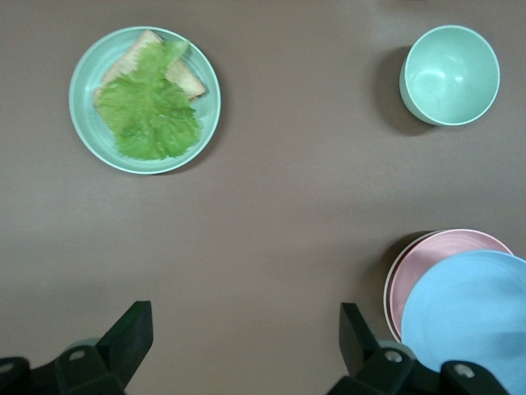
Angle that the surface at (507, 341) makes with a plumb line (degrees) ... 73
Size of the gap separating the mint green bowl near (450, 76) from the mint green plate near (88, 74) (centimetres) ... 23.9
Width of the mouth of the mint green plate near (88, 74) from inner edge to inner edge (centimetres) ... 18.9
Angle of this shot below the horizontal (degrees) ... 86
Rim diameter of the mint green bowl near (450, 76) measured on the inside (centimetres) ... 12.3
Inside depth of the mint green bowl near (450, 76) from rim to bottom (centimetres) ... 4.3
